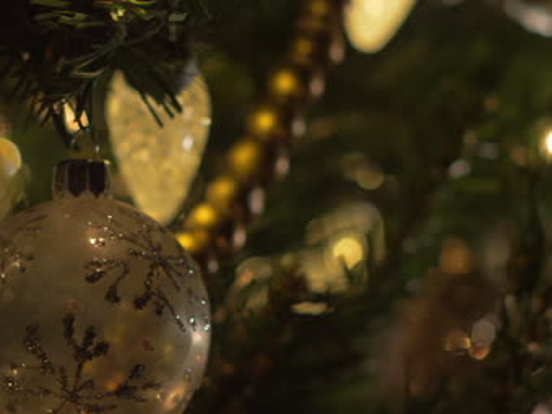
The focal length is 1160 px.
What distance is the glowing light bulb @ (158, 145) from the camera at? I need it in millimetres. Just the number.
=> 335
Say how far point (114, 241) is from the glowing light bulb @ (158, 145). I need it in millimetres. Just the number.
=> 71
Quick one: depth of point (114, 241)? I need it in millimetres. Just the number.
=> 270
